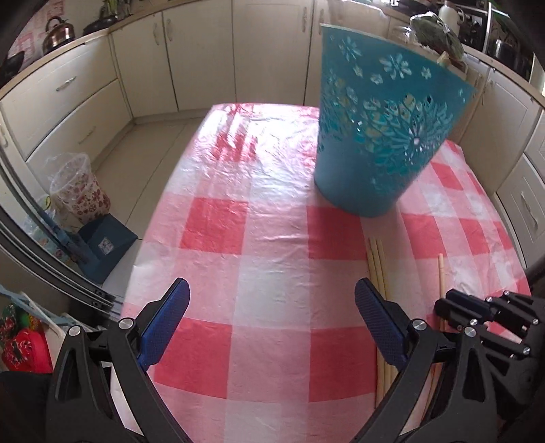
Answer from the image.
<question>i need the depth for pixel (352, 52)</question>
<answer>88 mm.</answer>
<question>i need the depth for pixel (328, 287)</question>
<answer>154 mm.</answer>
<question>i need the depth for pixel (382, 266)</question>
<answer>165 mm.</answer>
